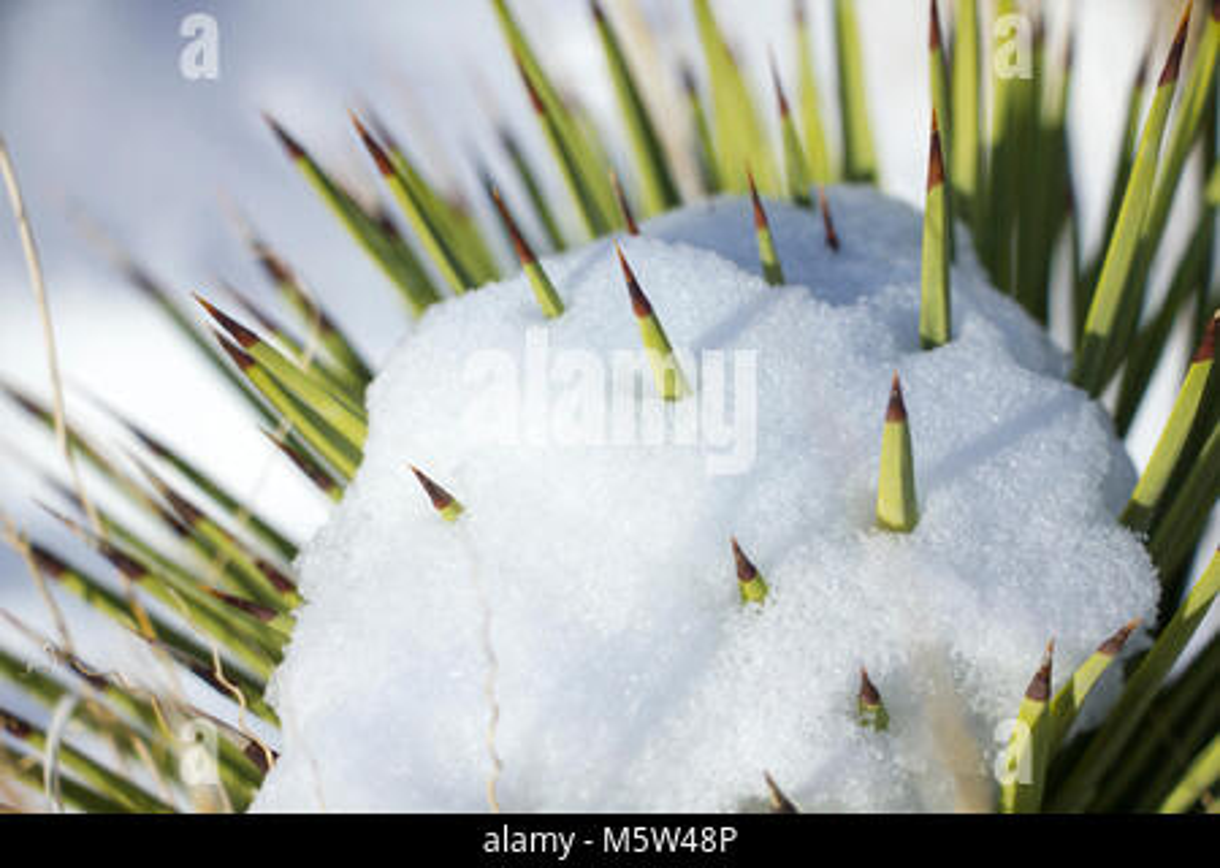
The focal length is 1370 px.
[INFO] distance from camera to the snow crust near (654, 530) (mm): 402
